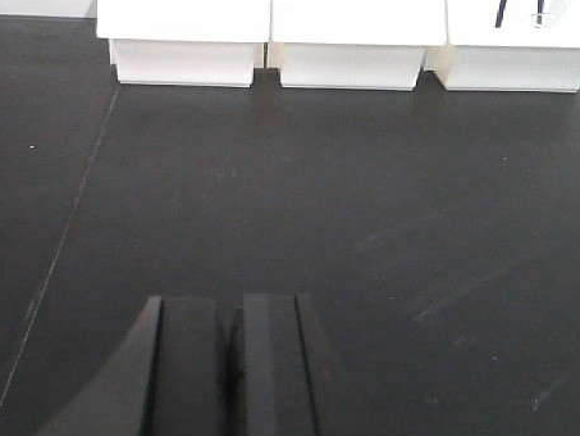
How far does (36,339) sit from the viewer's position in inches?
12.40

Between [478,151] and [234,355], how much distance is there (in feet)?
1.520

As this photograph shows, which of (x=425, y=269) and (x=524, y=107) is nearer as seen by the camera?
(x=425, y=269)

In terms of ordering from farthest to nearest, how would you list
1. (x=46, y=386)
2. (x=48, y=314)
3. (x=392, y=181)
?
(x=392, y=181) > (x=48, y=314) > (x=46, y=386)

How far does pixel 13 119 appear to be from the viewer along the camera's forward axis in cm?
51.4

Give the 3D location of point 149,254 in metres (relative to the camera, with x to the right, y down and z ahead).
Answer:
(-0.086, 0.022, 0.380)

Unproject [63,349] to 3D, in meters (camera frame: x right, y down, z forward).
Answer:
(-0.113, 0.066, 0.311)

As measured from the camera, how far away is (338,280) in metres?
0.375

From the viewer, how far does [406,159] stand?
1.660ft

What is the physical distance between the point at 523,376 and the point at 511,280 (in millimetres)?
77

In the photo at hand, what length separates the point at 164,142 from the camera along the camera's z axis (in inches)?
19.74

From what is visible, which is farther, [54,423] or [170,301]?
[170,301]

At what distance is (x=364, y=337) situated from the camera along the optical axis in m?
0.338

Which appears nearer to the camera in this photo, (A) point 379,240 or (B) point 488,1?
(A) point 379,240

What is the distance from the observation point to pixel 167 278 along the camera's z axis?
1.190 feet

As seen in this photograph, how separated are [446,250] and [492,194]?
85mm

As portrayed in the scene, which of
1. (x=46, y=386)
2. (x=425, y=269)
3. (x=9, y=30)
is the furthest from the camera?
(x=9, y=30)

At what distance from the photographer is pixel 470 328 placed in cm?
35.1

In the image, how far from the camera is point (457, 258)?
40.3 centimetres

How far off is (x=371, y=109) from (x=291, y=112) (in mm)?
75

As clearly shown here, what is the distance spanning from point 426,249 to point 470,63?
276mm

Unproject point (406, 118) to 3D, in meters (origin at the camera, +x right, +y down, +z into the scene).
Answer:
(0.103, -0.088, 0.569)

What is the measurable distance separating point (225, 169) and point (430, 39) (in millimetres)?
242
